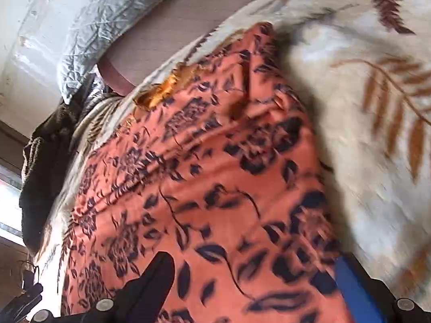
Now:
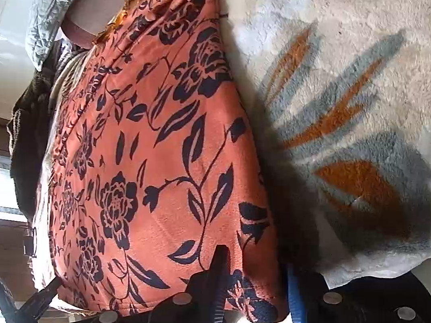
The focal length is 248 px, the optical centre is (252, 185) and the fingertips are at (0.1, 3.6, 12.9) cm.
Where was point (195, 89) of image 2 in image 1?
[305, 276]
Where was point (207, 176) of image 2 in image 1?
out of view
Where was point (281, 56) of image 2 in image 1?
[401, 271]
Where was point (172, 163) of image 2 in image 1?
out of view
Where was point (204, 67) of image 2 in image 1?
[316, 252]
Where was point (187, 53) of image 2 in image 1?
[286, 211]
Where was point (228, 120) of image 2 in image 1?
out of view
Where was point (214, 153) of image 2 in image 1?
out of view
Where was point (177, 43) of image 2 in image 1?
[266, 182]
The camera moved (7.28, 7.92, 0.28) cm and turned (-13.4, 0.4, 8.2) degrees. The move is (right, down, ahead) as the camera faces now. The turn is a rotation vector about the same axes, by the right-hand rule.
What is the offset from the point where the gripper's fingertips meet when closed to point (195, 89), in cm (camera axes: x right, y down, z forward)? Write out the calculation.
Match in image 1: (305, 276)
Lens distortion: too large to triangulate
Estimated depth ≈ 15.3 cm
Right of the camera ≈ -3.8 cm
Down from the camera ≈ -6.4 cm
From the fingertips = (right, down, depth) - fingertips = (-3.8, -6.4, 15.3) - (0.1, 3.6, 12.9) = (-3.9, -10.0, 2.4) cm
If I closed now, would that point be between the fingertips? no
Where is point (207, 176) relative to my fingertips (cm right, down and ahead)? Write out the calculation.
Match in image 1: out of view, so can't triangulate
Estimated depth ≈ 13.8 cm
Right of the camera = (x - centre x) * depth / focal length = (207 - 252) * 13.8 / 248 = -2.5 cm
Down from the camera = (y - centre y) * depth / focal length = (176 - 185) * 13.8 / 248 = -0.5 cm
From the fingertips = (right, down, depth) - fingertips = (-2.5, -0.5, 13.8) - (0.1, 3.6, 12.9) = (-2.6, -4.1, 0.9) cm
If I closed now, would that point be between the fingertips? no
